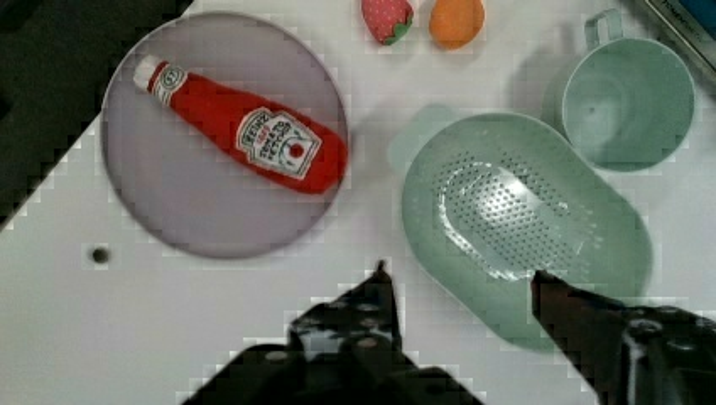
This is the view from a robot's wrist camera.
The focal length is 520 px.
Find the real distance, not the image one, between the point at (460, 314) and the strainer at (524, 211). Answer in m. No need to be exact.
~0.13 m

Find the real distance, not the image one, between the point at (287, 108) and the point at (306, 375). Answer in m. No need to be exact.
~0.43 m

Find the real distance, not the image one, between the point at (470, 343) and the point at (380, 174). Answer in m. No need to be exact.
~0.20 m

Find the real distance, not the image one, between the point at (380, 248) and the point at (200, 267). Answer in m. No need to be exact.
~0.19 m

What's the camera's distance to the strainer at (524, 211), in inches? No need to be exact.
21 in or so.

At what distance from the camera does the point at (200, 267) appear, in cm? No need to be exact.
Its depth is about 56 cm.

